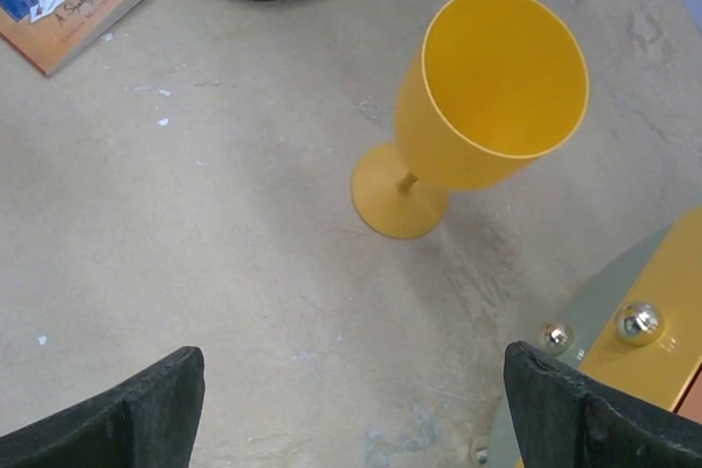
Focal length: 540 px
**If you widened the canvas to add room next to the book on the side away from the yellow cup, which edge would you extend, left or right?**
left

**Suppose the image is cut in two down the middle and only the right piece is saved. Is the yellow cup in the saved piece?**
yes

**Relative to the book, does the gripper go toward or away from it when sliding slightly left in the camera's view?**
toward

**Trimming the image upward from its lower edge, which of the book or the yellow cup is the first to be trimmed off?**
the yellow cup

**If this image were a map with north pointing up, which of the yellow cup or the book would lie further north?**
the book

